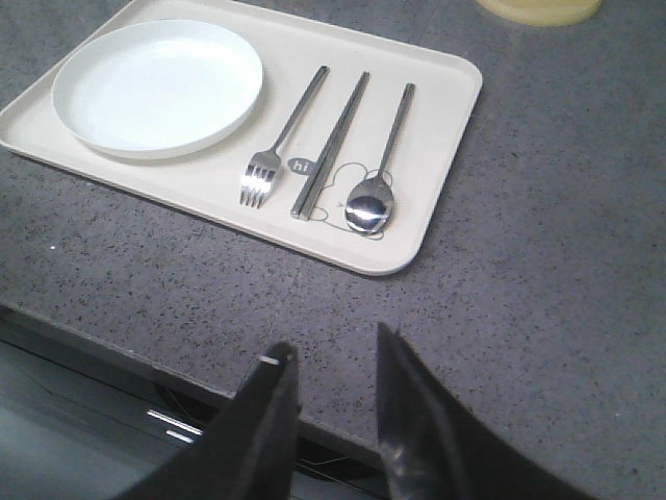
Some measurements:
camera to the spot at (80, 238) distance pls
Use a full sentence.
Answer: Measured from the camera, the spot at (80, 238) is 387 millimeters away.
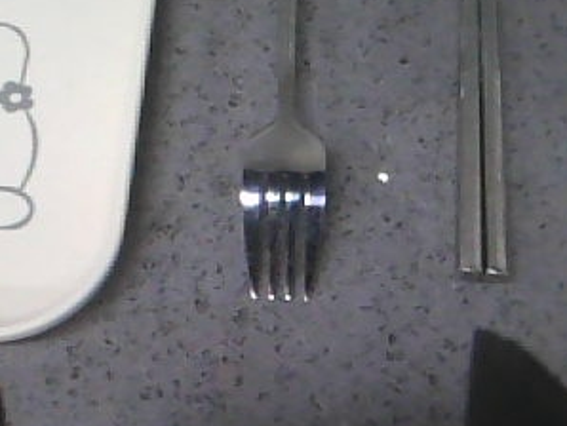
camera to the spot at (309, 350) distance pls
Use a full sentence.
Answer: Measured from the camera, the spot at (309, 350) is 255 millimeters away.
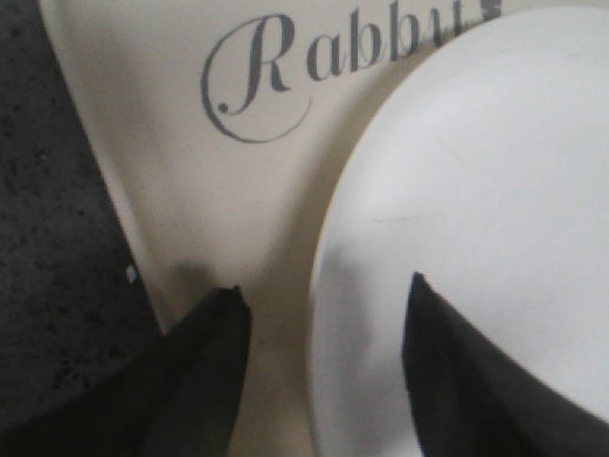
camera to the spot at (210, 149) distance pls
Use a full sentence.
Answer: Measured from the camera, the spot at (210, 149) is 142 millimeters away.
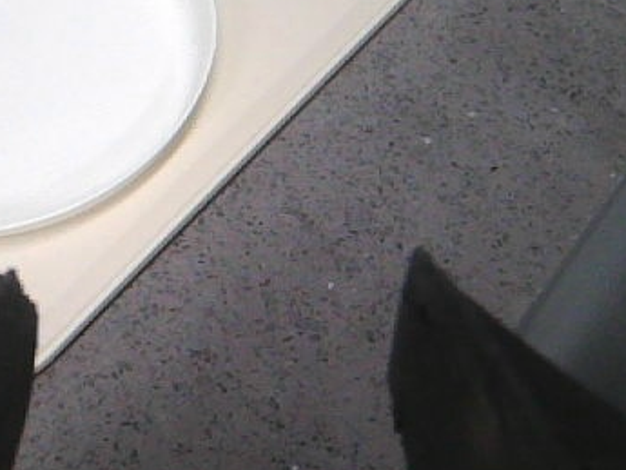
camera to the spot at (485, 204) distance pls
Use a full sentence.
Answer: Measured from the camera, the spot at (485, 204) is 346 millimeters away.
